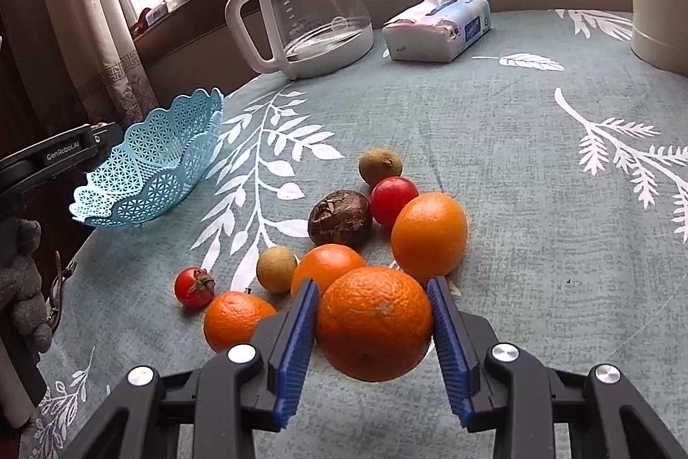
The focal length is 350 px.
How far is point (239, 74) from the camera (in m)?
0.827
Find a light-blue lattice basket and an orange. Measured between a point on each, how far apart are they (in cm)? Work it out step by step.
Light-blue lattice basket: at (125, 200), depth: about 23.6 cm
Orange: at (375, 321), depth: about 9.3 cm
Gap across the image: about 20.8 cm
Depth gap = 23.6 - 9.3 = 14.3 cm
Straight-line distance = sqrt(gap across the image^2 + depth gap^2) = sqrt(20.8^2 + 14.3^2) = 25.2 cm
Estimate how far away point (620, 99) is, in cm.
22.7
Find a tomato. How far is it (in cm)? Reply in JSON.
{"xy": [195, 288], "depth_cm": 19.1}
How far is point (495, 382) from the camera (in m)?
0.067
